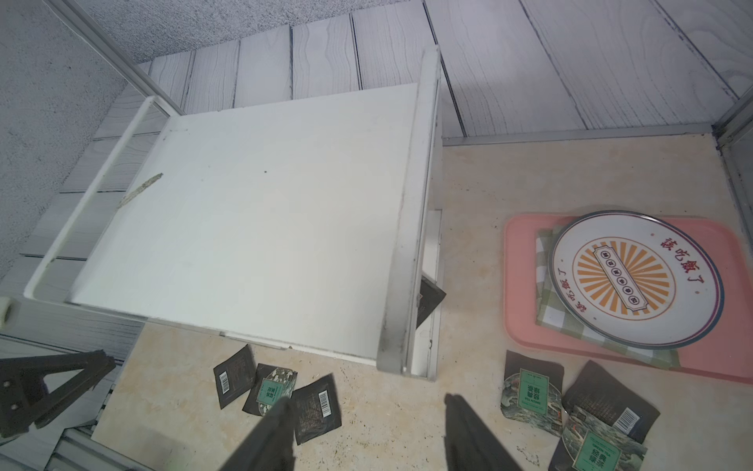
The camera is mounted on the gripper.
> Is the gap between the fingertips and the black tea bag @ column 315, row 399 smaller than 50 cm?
Yes.
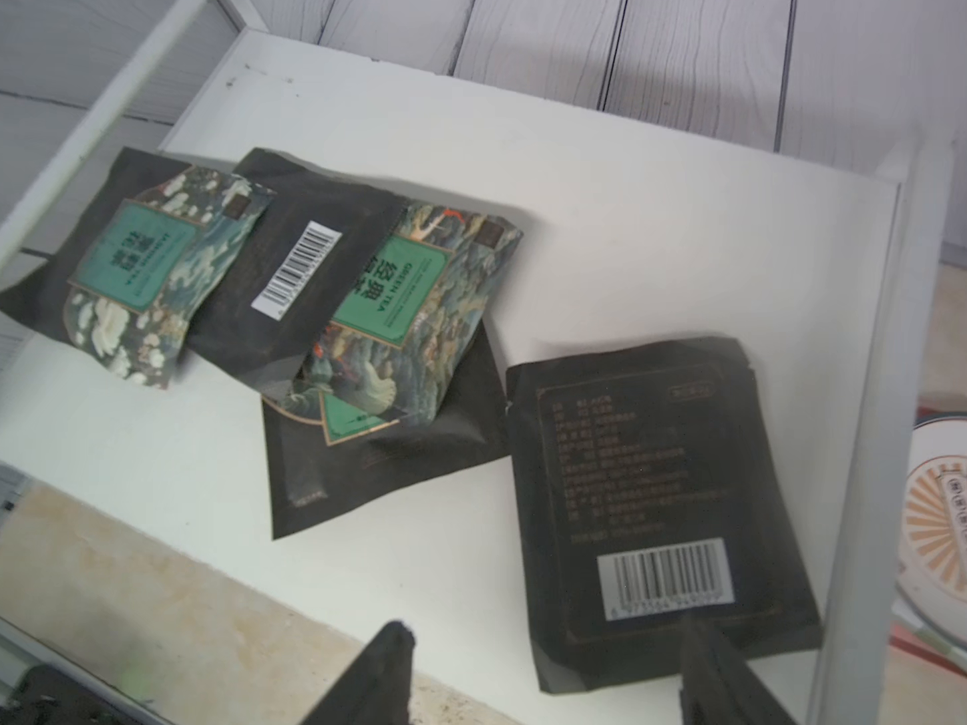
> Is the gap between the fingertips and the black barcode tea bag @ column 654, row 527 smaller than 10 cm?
Yes.
